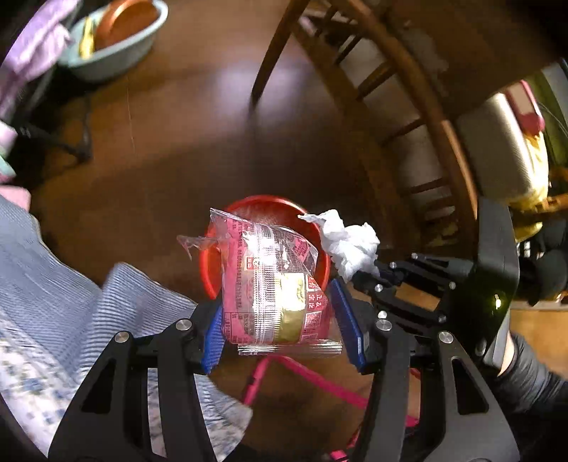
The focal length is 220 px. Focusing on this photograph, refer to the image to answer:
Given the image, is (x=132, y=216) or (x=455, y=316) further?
(x=132, y=216)

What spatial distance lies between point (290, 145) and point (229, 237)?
1.700ft

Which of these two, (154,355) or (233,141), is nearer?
(154,355)

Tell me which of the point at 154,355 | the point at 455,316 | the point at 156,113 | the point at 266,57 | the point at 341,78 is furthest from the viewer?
the point at 156,113

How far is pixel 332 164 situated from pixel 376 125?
358mm

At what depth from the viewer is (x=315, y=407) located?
0.494m

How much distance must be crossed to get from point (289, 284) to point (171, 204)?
44.4 cm

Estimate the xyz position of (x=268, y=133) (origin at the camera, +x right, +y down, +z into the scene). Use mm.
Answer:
(-44, -254, 556)

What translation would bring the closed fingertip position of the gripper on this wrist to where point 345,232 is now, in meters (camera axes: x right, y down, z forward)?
(0.048, -0.031, 0.038)

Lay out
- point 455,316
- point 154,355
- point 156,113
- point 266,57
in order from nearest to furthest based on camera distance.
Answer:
point 154,355
point 455,316
point 266,57
point 156,113

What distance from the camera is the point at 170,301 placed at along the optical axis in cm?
29.7

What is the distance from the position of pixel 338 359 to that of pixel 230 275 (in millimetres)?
599

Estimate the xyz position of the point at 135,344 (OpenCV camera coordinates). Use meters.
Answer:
(-0.058, 0.045, 0.061)

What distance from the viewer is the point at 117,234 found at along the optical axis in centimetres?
40.0

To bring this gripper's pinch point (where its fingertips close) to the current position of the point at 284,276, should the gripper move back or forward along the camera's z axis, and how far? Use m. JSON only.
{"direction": "back", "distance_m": 0.025}

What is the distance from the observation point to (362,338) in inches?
2.75

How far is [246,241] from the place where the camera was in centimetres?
11.2

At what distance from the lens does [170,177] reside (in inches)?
18.03

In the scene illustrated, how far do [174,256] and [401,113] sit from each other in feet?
1.634

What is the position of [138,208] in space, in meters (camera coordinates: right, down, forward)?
(-0.337, -0.045, 0.425)

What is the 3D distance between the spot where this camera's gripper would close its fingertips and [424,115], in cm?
22.1

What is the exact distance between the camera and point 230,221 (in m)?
0.119

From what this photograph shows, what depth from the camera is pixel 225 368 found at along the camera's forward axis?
1.453 ft

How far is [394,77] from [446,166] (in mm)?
127

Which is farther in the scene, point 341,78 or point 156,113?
point 156,113

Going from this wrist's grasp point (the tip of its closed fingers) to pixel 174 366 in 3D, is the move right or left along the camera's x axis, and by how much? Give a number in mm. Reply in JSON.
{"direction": "left", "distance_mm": 34}

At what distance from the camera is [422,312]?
11.7 cm
